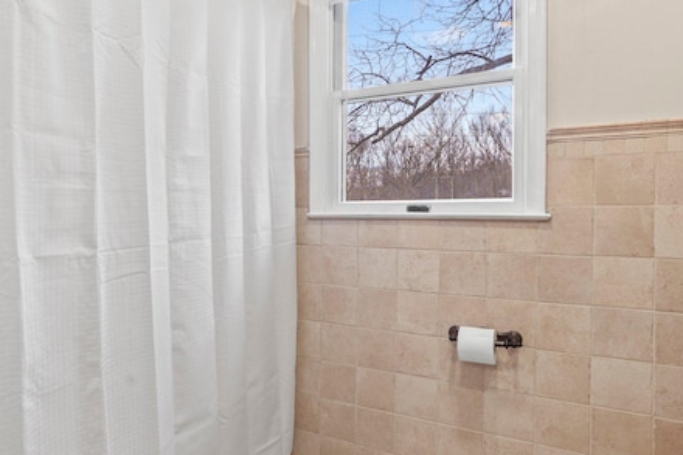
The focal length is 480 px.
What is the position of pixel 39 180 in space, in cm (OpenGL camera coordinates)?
(-64, 10, -94)

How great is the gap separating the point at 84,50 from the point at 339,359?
57.9 inches

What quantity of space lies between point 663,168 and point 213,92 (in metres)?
1.40

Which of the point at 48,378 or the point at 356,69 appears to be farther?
the point at 356,69

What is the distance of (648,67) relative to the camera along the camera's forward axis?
1533 millimetres

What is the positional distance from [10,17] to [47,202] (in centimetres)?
38

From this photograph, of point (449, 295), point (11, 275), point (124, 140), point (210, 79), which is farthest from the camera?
point (449, 295)

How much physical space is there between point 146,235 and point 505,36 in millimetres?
1428

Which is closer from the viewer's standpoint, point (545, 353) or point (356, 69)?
point (545, 353)

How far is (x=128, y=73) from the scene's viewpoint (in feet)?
3.73

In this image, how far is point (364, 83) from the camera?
199 cm

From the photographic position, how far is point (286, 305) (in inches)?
76.5

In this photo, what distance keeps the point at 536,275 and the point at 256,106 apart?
1136 mm

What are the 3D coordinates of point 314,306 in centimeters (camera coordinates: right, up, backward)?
(-12, -33, -203)

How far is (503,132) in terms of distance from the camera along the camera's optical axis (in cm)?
178

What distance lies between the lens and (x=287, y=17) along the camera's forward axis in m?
1.94

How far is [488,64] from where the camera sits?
5.89ft

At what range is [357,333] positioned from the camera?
1.95 meters

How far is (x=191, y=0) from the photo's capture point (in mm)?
1377

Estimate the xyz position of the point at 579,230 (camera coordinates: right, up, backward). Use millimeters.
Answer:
(755, -6, -1623)

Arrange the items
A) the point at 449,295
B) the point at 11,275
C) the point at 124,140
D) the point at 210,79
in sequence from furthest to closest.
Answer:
the point at 449,295 → the point at 210,79 → the point at 124,140 → the point at 11,275

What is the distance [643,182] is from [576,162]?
0.61 ft

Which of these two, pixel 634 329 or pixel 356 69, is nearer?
pixel 634 329
